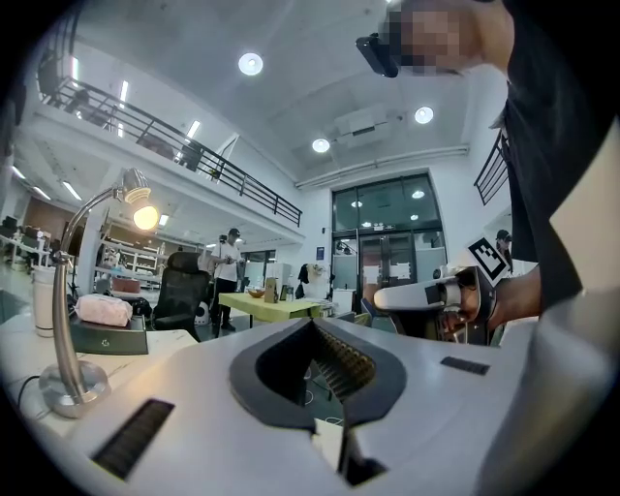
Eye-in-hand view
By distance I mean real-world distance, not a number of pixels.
The straight-line distance between the point at [262, 245] and the point at [392, 263] is 16 feet.
The straight-line distance between the point at [418, 176] and the point at [332, 134] is 11 feet.
The straight-line distance between the point at [388, 129] and the point at [282, 229] is 15 feet.
From where the picture was taken, the point at [388, 129] is about 11 feet away.
The camera depth at the point at [418, 176] is 13 feet.
